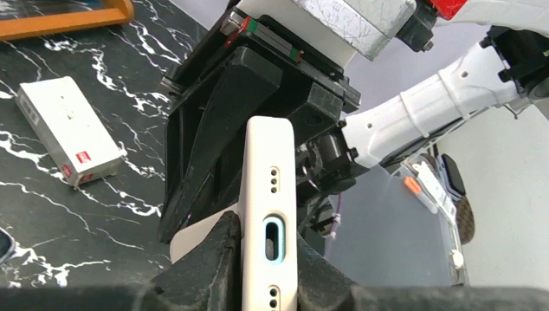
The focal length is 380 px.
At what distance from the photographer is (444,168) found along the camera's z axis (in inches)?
47.35

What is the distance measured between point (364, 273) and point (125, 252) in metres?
0.407

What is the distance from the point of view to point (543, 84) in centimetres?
38.4

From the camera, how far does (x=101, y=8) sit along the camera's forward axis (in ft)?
1.701

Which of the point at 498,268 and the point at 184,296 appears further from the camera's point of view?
the point at 498,268

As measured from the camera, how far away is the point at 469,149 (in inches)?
107.24

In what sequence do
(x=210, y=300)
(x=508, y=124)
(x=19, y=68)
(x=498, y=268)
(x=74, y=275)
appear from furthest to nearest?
(x=508, y=124)
(x=498, y=268)
(x=19, y=68)
(x=74, y=275)
(x=210, y=300)

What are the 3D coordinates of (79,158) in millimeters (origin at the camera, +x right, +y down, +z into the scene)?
(-199, 4, 374)

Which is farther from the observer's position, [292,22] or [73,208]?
[73,208]

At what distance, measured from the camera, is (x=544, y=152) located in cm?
237.2

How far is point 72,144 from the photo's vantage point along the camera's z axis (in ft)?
1.236

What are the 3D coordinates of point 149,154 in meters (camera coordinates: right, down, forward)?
(-0.159, -0.001, 0.473)

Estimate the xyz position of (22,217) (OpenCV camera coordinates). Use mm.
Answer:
(-240, 59, 343)

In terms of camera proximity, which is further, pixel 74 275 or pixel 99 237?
pixel 99 237

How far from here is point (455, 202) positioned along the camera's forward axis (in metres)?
1.164

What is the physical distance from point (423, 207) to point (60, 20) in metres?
0.814

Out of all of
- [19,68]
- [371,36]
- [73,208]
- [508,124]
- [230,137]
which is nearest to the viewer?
[371,36]

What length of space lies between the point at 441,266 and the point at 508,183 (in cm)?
194.8

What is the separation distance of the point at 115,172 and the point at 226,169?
0.271 m

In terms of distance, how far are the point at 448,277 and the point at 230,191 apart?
0.776m

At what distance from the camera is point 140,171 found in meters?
0.452

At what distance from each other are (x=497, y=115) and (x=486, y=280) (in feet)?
4.001

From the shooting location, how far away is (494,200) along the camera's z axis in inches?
94.46
